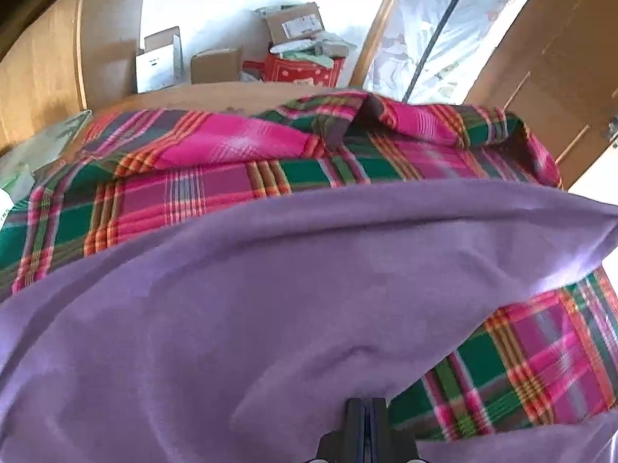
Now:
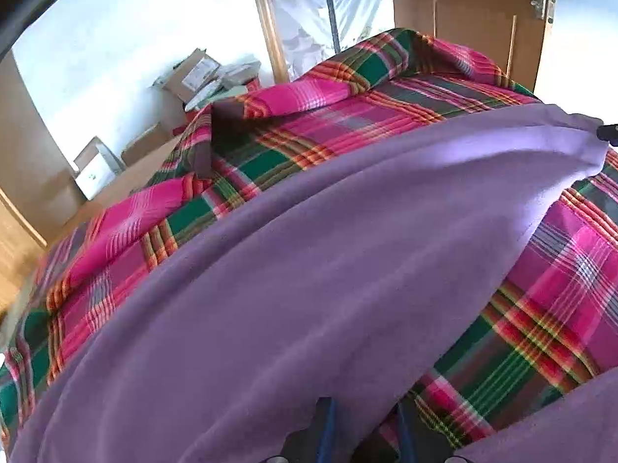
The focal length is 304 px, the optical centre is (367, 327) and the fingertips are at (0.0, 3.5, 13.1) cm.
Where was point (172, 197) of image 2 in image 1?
[291, 146]
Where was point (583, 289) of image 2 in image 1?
[559, 371]
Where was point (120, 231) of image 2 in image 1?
[231, 145]
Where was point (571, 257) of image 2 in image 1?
[559, 349]
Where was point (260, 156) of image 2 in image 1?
[377, 160]
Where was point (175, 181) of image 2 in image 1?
[295, 132]
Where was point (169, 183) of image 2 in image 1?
[288, 130]
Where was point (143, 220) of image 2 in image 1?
[258, 149]
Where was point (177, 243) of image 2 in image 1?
[291, 190]
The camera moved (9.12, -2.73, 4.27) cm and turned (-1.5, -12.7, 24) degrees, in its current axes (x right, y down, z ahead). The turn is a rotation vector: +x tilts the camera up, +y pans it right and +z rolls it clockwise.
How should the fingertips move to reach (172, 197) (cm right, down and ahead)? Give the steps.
Same point in image 1: (291, 146)
Lens distortion: too large to triangulate
Depth by eye ≈ 20.8 cm
Right of the camera ≈ -17.1 cm
Down from the camera ≈ -11.4 cm
Offset = (right, down, depth) - fingertips = (-17.1, -11.4, 20.8) - (0.0, 3.5, 13.1) = (-17.1, -14.9, 7.7) cm
Between the fingers? no
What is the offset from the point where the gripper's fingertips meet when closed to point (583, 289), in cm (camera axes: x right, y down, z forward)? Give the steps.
Same point in image 1: (559, 371)
Lens distortion: too large to triangulate
Depth by eye ≈ 14.7 cm
Right of the camera ≈ 12.9 cm
Down from the camera ≈ -2.3 cm
Offset = (right, down, depth) - fingertips = (12.9, -2.3, 14.7) - (0.0, 3.5, 13.1) = (12.9, -5.8, 1.6) cm
Between the fingers? no
